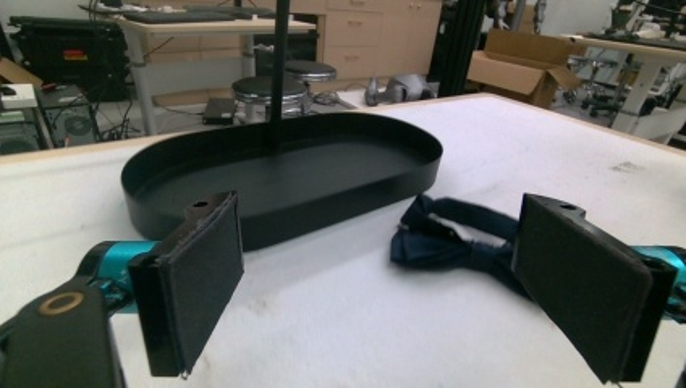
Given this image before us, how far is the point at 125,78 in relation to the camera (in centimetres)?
249.3

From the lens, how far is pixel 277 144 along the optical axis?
38.7cm

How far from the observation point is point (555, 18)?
357.4cm

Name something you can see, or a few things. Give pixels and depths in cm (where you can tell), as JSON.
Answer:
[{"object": "tray", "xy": [340, 198], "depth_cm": 26.6}, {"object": "bow tie", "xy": [458, 238]}]

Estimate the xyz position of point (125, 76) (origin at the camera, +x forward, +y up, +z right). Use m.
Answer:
(2.486, 0.839, -1.555)

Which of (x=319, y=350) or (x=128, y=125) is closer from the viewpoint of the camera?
(x=319, y=350)

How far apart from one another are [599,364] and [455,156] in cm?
37.5

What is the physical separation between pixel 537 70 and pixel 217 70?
1687 millimetres

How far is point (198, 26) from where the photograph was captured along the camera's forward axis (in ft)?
4.19

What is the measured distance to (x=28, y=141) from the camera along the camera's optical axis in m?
1.16

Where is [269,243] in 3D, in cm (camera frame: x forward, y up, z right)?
(24.7, -3.4, -5.2)

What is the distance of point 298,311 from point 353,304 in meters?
0.03

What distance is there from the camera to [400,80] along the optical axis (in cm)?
268.8

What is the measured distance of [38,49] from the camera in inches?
85.19

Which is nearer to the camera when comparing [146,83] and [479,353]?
[479,353]

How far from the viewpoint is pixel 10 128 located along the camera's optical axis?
1113 millimetres

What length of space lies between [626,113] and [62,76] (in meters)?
3.33

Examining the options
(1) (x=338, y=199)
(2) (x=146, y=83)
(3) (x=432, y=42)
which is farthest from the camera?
(3) (x=432, y=42)
